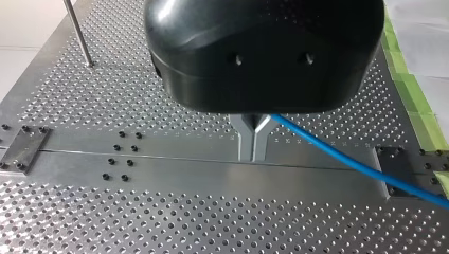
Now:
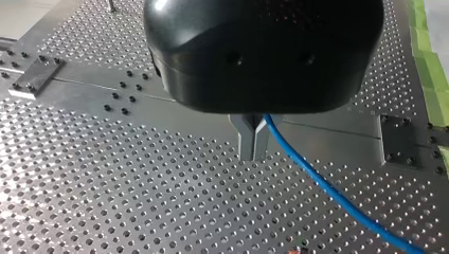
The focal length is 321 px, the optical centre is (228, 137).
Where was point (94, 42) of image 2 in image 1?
[78, 103]
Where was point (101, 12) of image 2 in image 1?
[79, 68]
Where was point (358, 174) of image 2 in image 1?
[367, 213]
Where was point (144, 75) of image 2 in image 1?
[137, 134]
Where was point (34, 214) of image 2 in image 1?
out of view
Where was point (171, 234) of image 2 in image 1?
out of view
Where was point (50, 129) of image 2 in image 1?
[49, 210]
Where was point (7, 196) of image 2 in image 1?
out of view
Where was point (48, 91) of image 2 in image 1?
[39, 166]
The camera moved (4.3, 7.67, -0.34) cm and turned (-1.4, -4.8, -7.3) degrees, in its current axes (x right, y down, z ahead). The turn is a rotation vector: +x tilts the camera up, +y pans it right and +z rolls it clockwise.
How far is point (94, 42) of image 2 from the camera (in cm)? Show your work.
Match in image 1: (78, 103)
Lens distortion: small
Without the rotation = (78, 103) rotated by (1.4, 4.8, 7.3) degrees = (115, 80)
Parallax in y = 80 − 42 = 38 px
Pixels from centre = 80 − 137 = -57 px
Depth = (focal length × move down − pixels from centre × move ahead) / parallax = (321 × 7.67 − (-57) × (-0.34)) / 38 = (2462.07 − 19.38) / 38 = 2442.69 / 38 = 64.3 cm
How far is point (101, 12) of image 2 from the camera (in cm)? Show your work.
Match in image 1: (79, 68)
Lens distortion: small
Without the rotation = (79, 68) rotated by (1.4, 4.8, 7.3) degrees = (120, 46)
Parallax in y = 46 − 12 = 34 px
Pixels from centre = 46 − 137 = -91 px
Depth = (focal length × move down − pixels from centre × move ahead) / parallax = (321 × 7.67 − (-91) × (-0.34)) / 34 = (2462.07 − 30.94) / 34 = 2431.13 / 34 = 71.5 cm
